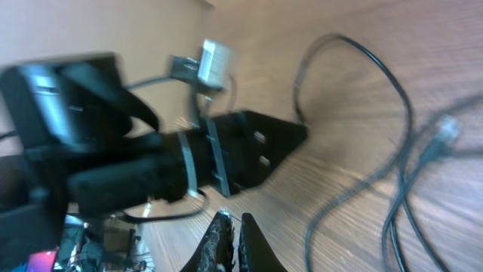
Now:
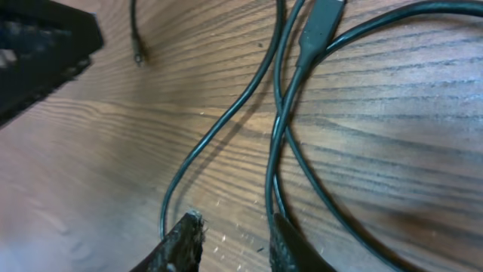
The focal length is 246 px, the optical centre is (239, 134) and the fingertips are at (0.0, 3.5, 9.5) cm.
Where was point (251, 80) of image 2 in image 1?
[382, 162]
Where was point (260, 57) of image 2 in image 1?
[390, 148]
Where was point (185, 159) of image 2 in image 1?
[330, 199]
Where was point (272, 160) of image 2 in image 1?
[391, 214]
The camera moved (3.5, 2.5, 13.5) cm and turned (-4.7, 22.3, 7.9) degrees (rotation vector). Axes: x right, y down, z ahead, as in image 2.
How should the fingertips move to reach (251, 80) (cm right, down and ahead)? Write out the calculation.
In image 1: (382, 162)
Lens distortion: small
With the camera's turn undone = (382, 162) rotated by (4.7, -22.3, -7.9) degrees = (274, 128)
Parallax in y = 128 - 80 = 48 px
Pixels from centre = 128 - 134 = -6 px
Depth = (focal length * move down - pixels from centre * move ahead) / parallax = (246 * 2.5 - (-6) * 13.5) / 48 = (615 - (-81)) / 48 = 696 / 48 = 14.5 cm
Right of the camera = (x - centre x) * depth / focal length = (251 - 239) * 14.5 / 246 = 0.7 cm
Down from the camera = (y - centre y) * depth / focal length = (80 - 134) * 14.5 / 246 = -3.2 cm
Offset = (right, down, depth) - fingertips = (0.7, -3.2, 14.5) - (0.0, 3.5, 9.5) = (0.7, -6.7, 5.0) cm
Would the fingertips close on that exact spot? no
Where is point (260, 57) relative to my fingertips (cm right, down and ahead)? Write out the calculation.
In image 1: (390, 148)
Lens distortion: small
With the camera's turn undone = (390, 148) rotated by (4.7, -22.3, -7.9) degrees = (278, 115)
Parallax in y = 115 - 57 = 58 px
Pixels from centre = 115 - 134 = -19 px
Depth = (focal length * move down - pixels from centre * move ahead) / parallax = (246 * 2.5 - (-19) * 13.5) / 58 = (615 - (-256.5)) / 58 = 871.5 / 58 = 15.0 cm
Right of the camera = (x - centre x) * depth / focal length = (260 - 239) * 15.0 / 246 = 1.3 cm
Down from the camera = (y - centre y) * depth / focal length = (57 - 134) * 15.0 / 246 = -4.7 cm
Offset = (right, down, depth) - fingertips = (1.3, -4.7, 15.0) - (0.0, 3.5, 9.5) = (1.3, -8.2, 5.5) cm
Would the fingertips close on that exact spot? no
